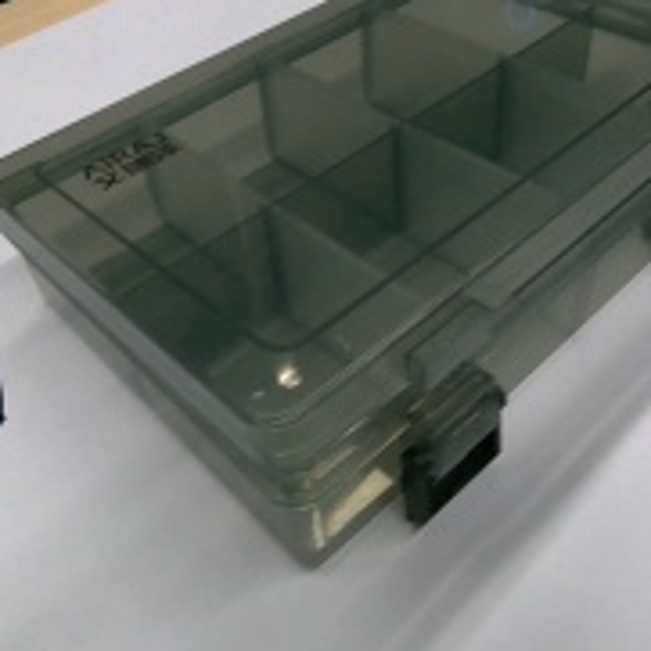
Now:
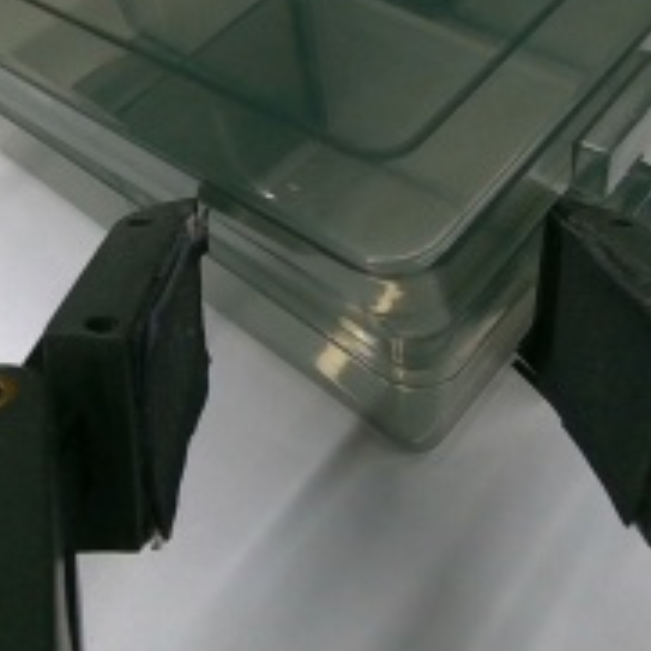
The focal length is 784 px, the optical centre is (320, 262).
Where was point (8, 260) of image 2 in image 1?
[38, 387]
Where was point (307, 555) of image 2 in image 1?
[214, 635]
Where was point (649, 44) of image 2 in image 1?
[471, 291]
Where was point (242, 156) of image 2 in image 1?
[197, 337]
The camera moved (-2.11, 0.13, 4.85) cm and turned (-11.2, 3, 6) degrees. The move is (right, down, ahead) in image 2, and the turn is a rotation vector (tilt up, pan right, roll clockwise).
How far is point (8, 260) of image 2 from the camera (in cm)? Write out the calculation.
Same point in image 1: (38, 387)
Lens distortion: small
Corrected for the turn = (38, 387) rotated by (11.2, -3, -6) degrees = (2, 265)
Shift in x = 2 - 8 = -6 px, too small to triangulate
Depth ≈ 16.4 cm
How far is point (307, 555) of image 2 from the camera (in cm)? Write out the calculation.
Same point in image 1: (214, 635)
Lens distortion: small
Corrected for the turn = (214, 635) rotated by (11.2, -3, -6) degrees = (210, 473)
Shift in x = 210 - 307 = -97 px
Pixels from centre = 210 - 320 = -110 px
Depth = (focal length * move right - pixels from centre * move ahead) / shift = (784 * (-2.11) - (-110) * 4.85) / (-97) = (-1654.24 - (-533.5)) / (-97) = -1120.74 / (-97) = 11.6 cm
